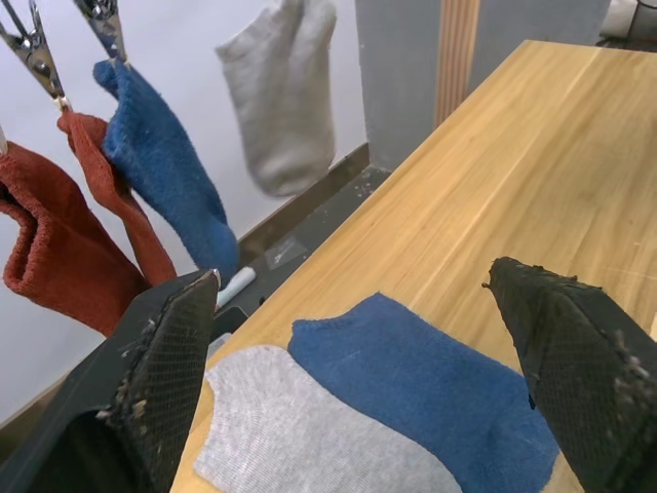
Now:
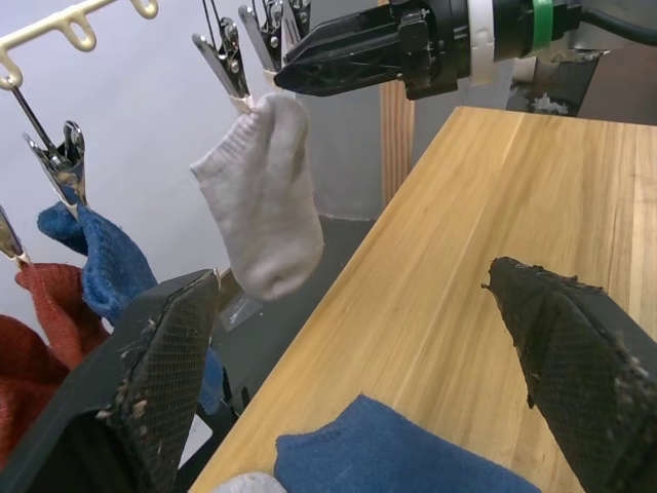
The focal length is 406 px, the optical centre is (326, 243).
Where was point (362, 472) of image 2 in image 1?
[370, 359]
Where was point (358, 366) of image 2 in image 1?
[380, 269]
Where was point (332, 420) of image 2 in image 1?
[346, 311]
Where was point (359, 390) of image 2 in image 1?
[377, 289]
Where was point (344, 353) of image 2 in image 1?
[368, 258]
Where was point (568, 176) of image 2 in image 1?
[638, 112]
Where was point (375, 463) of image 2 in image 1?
[383, 352]
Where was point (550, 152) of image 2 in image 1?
[623, 88]
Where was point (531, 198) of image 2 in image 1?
[589, 132]
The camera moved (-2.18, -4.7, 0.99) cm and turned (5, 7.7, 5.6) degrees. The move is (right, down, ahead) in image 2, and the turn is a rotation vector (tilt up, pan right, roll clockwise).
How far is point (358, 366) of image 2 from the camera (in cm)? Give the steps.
Same point in image 1: (380, 269)
Lens distortion: small
Without the rotation = (380, 269) rotated by (-5, -7.7, -5.6) degrees = (329, 302)
Shift in y = 302 − 366 = -64 px
Pixels from centre = 302 − 243 = 59 px
Depth = (focal length × move down − pixels from centre × move ahead) / shift = (406 × (-4.7) − 59 × 0.99) / (-64) = (-1908.2 − 58.41) / (-64) = -1966.61 / (-64) = 30.7 cm
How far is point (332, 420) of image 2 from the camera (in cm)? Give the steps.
Same point in image 1: (346, 311)
Lens distortion: small
Without the rotation = (346, 311) rotated by (-5, -7.7, -5.6) degrees = (300, 349)
Shift in y = 349 − 420 = -71 px
Pixels from centre = 349 − 243 = 106 px
Depth = (focal length × move down − pixels from centre × move ahead) / shift = (406 × (-4.7) − 106 × 0.99) / (-71) = (-1908.2 − 104.94) / (-71) = -2013.14 / (-71) = 28.4 cm
